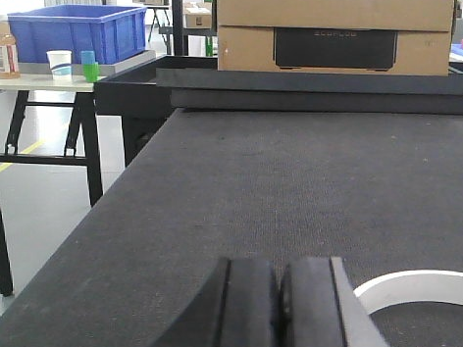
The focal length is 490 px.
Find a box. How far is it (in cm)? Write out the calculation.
Position in the image: (335, 16)
Edges: (218, 13), (453, 19)
Span in the image = sqrt((453 - 218)**2 + (19 - 13)**2) = 235 px
Physical span ~ 45.3 cm
Distance = focal length * physical span / span in the image = 490 * 45.3 / 235 = 94.5 cm
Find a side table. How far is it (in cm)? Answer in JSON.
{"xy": [26, 79], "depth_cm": 133.9}
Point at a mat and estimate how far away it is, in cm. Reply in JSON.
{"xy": [360, 182], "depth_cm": 60.7}
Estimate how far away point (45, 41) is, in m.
1.404
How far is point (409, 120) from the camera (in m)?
0.904
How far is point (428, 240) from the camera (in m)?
0.473
